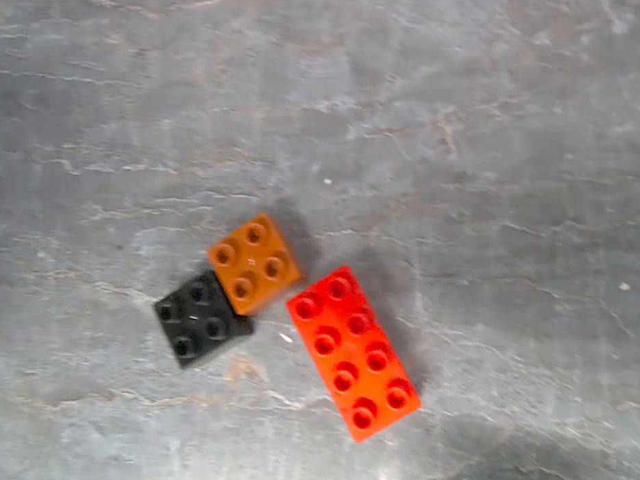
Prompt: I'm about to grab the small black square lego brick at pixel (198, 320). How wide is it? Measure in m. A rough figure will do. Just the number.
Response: 0.03

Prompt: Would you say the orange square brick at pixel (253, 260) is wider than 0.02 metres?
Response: Yes

